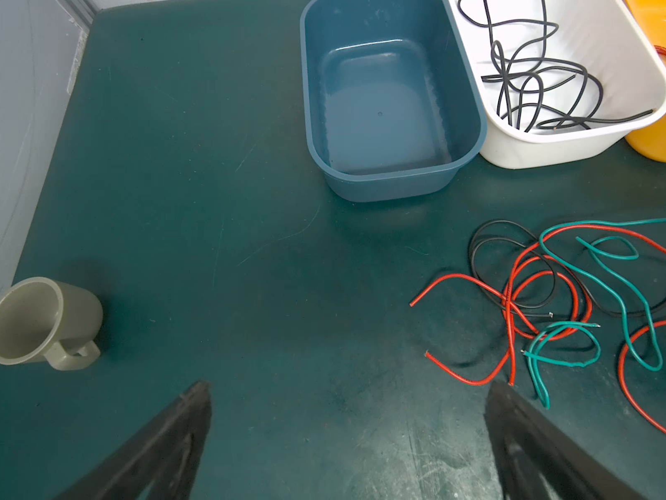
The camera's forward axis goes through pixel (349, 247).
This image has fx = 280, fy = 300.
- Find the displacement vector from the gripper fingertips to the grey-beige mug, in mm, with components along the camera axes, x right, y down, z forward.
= (-288, 21, 174)
